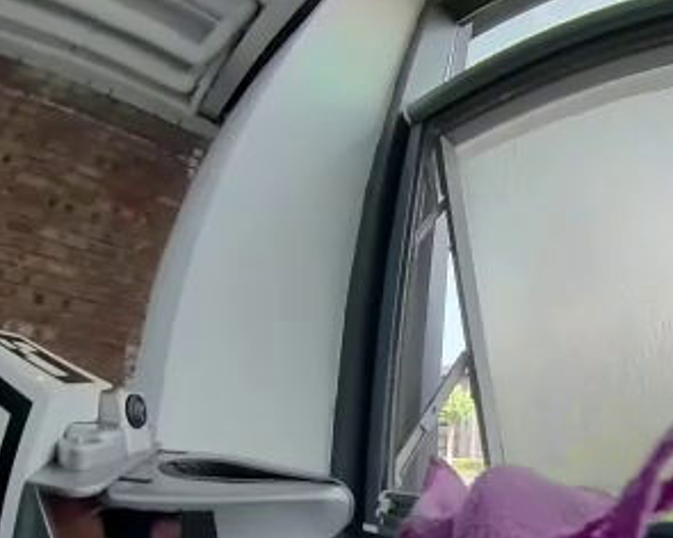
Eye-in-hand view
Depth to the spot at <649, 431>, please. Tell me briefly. Seen from the camera, the spot at <649, 431> lies at a depth of 33.2 cm.
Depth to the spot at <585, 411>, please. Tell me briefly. Seen from the camera, the spot at <585, 411> lies at a depth of 43.3 cm.
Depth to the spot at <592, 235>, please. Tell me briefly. Seen from the camera, the spot at <592, 235> lies at a depth of 49.3 cm.
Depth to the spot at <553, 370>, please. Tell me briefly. Seen from the camera, the spot at <553, 370> lies at a depth of 50.1 cm.
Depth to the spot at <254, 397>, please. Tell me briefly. Seen from the camera, the spot at <254, 397> lies at a depth of 46.3 cm.
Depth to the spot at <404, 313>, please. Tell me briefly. Seen from the camera, the spot at <404, 313> lies at a depth of 55.7 cm.
